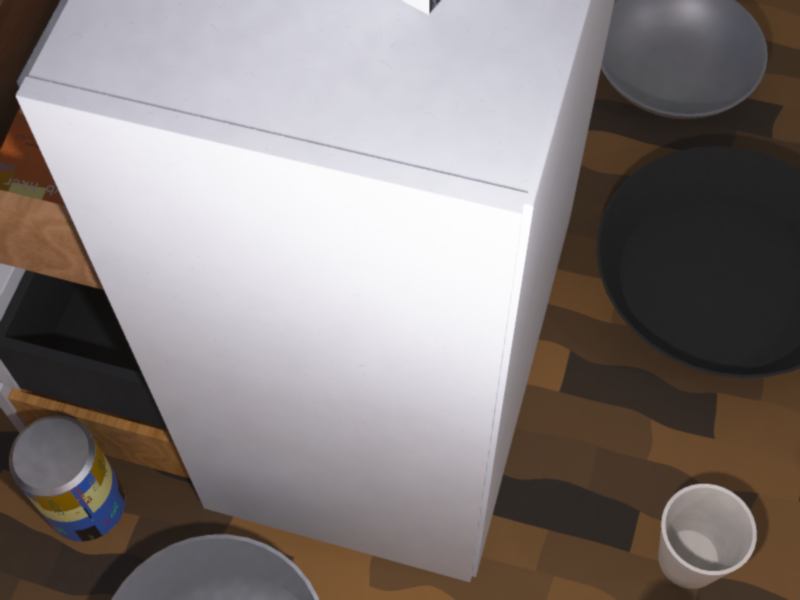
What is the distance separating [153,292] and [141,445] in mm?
348

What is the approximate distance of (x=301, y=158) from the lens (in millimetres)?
545

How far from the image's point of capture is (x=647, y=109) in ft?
3.968

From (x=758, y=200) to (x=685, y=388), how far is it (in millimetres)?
212

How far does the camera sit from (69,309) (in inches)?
39.92

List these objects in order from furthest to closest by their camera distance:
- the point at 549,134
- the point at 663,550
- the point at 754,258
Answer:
1. the point at 754,258
2. the point at 663,550
3. the point at 549,134

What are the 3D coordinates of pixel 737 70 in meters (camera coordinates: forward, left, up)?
(1.260, -0.339, 0.231)

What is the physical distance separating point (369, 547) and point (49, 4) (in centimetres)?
48.9

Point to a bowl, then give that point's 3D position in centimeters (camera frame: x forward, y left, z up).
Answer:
[684,55], at (128.3, -29.1, 25.0)

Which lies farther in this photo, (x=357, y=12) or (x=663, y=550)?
(x=663, y=550)

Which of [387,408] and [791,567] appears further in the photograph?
[791,567]

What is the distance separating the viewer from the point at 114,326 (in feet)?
3.301

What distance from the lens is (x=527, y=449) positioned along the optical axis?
3.565ft

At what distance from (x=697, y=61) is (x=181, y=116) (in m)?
0.842

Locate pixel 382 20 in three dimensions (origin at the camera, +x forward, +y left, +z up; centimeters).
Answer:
(58.2, 0.8, 13.0)

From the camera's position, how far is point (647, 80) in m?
1.269

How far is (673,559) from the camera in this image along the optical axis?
3.179 feet

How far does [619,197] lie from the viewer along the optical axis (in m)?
1.159
